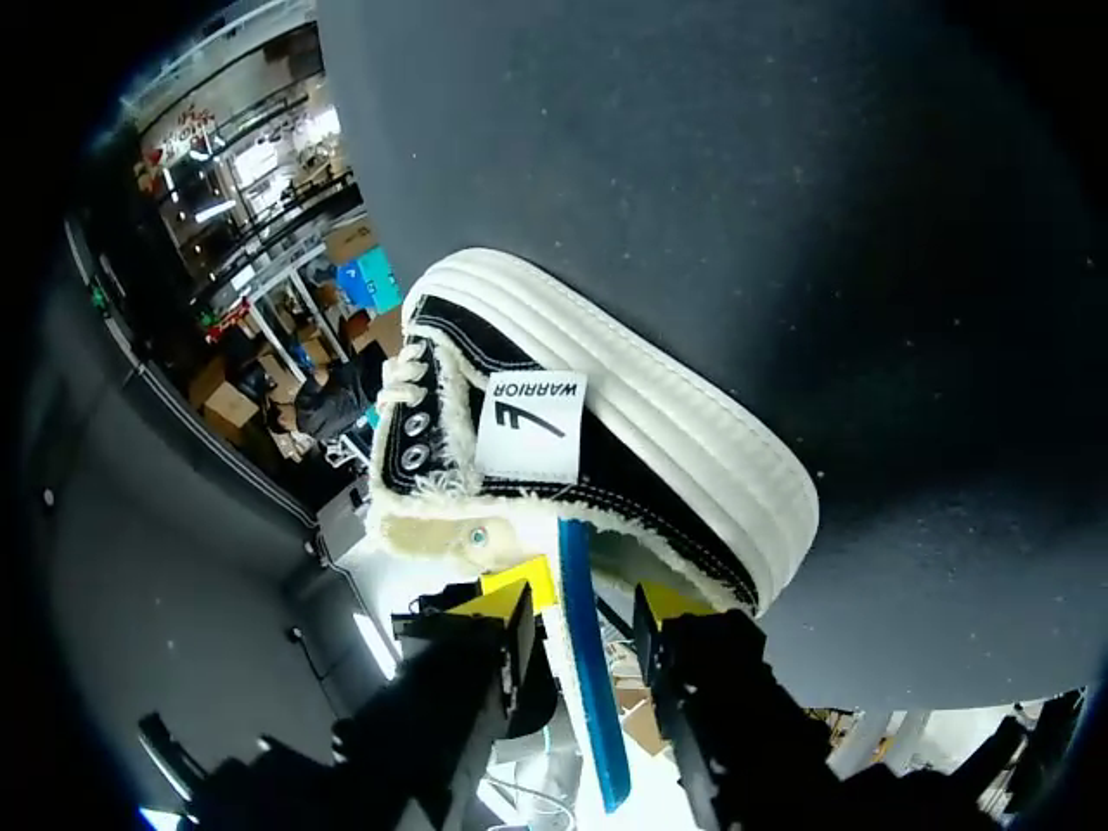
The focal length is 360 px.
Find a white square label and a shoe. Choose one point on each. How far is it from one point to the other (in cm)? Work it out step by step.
White square label: at (528, 433), depth ≈ 11.5 cm
Shoe: at (702, 506), depth ≈ 9.6 cm
Difference across the image ≈ 5.4 cm
Depth difference = 11.5 − 9.6 = 1.9 cm
Total distance = √(difference across the image² + depth difference²) = √(5.4² + 1.9²) = 5.7 cm
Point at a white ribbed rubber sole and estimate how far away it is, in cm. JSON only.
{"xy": [721, 459], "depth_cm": 9.9}
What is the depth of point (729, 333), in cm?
9.2
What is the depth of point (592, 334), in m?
0.126
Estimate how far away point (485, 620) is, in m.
0.079
